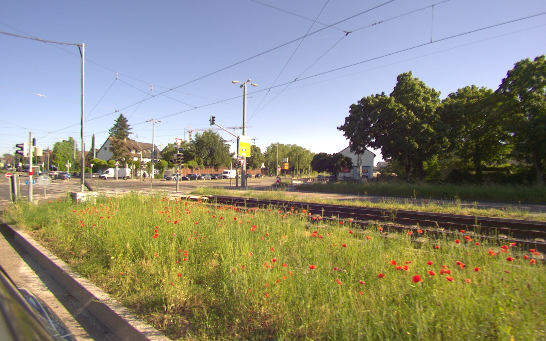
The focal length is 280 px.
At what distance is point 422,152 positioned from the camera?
2907cm

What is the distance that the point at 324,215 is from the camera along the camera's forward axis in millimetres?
10521

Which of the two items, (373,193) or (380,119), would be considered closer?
(373,193)

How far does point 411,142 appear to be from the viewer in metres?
26.2

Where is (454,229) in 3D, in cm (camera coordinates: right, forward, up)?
(508, 775, -159)

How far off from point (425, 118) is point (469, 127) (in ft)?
20.7

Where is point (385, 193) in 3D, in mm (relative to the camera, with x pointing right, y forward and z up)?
(10278, 25031, -2092)

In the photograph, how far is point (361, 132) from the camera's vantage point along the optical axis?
28.7m

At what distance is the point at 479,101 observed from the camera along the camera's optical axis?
34.1m

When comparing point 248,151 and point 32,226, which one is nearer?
point 32,226

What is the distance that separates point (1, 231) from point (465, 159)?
47.3 metres

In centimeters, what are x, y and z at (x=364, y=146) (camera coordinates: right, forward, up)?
(1076, 3181, 250)

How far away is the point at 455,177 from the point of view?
1401 inches

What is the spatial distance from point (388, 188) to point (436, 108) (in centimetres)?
1061

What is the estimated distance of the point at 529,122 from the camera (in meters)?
20.8

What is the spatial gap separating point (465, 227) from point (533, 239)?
4.56 feet

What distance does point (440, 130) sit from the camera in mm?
26878

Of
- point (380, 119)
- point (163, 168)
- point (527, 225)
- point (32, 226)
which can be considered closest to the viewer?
point (32, 226)

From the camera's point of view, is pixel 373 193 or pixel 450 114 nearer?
pixel 373 193

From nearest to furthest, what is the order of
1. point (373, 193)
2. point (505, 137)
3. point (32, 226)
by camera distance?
point (32, 226)
point (373, 193)
point (505, 137)

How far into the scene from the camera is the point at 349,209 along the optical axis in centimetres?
1220

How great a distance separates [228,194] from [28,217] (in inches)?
434

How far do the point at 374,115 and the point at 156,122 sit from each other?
4665 cm
